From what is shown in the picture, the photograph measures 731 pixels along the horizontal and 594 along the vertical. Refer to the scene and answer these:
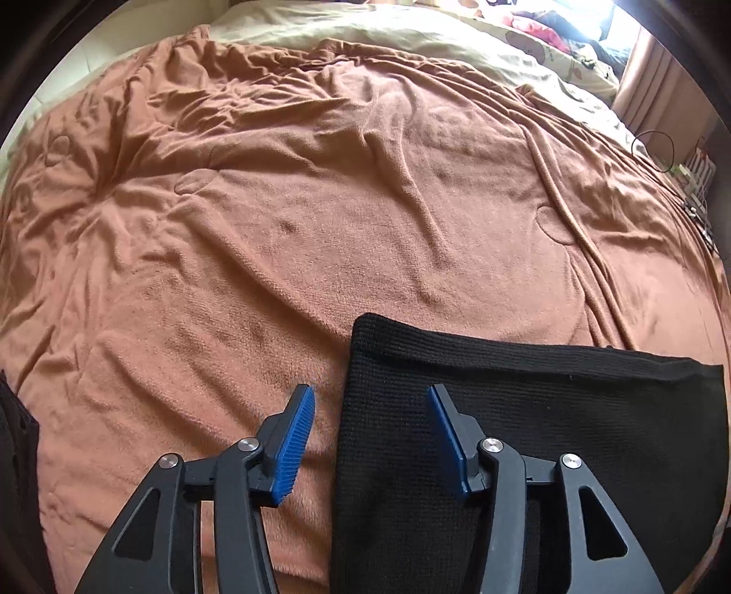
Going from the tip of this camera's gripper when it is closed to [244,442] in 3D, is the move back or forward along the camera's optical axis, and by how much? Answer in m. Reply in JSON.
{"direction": "back", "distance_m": 0.054}

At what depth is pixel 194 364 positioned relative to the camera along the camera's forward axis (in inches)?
5.78

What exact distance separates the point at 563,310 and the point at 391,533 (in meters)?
0.197

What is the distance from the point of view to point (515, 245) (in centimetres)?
21.1

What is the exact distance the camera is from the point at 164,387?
5.21 inches

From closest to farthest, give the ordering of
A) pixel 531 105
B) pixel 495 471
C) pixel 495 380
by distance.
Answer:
1. pixel 495 471
2. pixel 495 380
3. pixel 531 105

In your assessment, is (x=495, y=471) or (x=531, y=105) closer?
(x=495, y=471)

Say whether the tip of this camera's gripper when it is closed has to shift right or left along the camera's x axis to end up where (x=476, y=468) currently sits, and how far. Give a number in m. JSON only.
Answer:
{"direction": "right", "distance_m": 0.032}

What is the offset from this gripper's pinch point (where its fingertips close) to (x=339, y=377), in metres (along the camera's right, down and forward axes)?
(-0.015, -0.002, 0.019)

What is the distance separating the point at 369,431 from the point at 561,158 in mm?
383

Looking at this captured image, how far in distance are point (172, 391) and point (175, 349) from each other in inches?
1.21

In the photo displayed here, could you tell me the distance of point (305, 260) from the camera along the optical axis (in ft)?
0.620

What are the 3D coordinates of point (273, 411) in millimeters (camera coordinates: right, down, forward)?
(-49, 50, 136)

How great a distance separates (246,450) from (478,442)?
0.071 m

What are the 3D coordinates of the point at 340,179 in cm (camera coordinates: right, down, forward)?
(-2.4, -12.4, 23.2)

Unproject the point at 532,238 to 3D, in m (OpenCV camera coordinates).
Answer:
(0.150, -0.071, 0.217)

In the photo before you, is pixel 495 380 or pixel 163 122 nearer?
pixel 495 380

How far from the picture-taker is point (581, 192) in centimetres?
24.2

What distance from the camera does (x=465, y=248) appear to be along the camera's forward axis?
0.668ft

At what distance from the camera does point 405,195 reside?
22.0 cm

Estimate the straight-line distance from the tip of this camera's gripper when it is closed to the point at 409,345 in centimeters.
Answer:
3.6

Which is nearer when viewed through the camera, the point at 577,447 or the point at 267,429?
the point at 267,429

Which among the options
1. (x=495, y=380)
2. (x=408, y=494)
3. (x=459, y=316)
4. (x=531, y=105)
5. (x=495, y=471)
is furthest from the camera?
(x=531, y=105)

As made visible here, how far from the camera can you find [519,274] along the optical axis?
0.197m

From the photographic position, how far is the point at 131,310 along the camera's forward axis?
0.519 feet

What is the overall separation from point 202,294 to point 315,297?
82 millimetres

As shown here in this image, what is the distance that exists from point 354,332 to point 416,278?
0.063m
